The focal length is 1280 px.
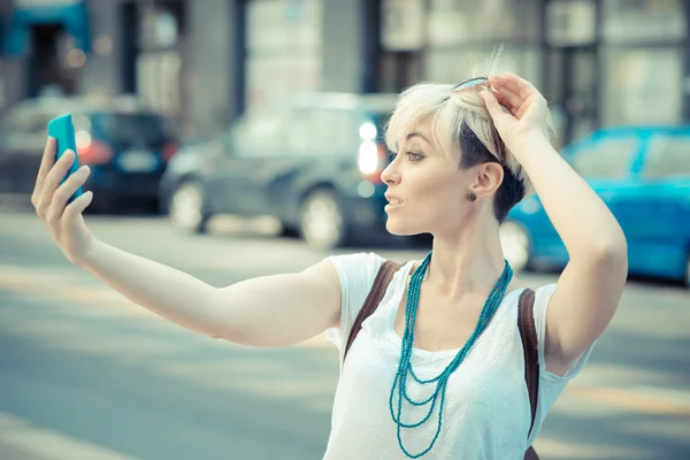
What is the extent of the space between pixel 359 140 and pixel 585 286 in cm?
1245

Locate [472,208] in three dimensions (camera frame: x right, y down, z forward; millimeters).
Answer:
(254, -43, 2566)

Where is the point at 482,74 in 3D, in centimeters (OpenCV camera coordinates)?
(28, -31, 259)

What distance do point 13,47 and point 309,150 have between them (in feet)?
60.7

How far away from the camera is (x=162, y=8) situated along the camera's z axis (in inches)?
1099

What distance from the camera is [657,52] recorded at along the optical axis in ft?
62.3

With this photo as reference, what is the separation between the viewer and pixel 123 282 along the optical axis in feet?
7.79

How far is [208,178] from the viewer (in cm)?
1661

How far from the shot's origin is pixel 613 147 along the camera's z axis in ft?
41.8

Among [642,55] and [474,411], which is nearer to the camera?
[474,411]

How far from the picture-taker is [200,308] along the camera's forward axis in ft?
8.07

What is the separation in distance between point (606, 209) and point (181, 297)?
0.81 meters

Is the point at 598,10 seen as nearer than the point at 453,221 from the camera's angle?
No

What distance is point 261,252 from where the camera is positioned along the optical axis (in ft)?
47.0

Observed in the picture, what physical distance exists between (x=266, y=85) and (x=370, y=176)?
1180 cm

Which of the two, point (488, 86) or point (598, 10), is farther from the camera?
point (598, 10)

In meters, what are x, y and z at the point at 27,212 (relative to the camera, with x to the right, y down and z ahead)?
(-5.07, -0.28, 20.45)

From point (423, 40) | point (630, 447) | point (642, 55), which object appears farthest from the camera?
point (423, 40)

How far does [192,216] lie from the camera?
16875mm

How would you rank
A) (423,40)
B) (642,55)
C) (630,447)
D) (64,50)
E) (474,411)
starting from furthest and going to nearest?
(64,50) > (423,40) > (642,55) > (630,447) > (474,411)

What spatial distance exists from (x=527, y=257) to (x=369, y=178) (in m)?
2.29

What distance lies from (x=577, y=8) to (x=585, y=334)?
61.1ft

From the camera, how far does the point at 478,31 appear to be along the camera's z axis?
21.9 meters
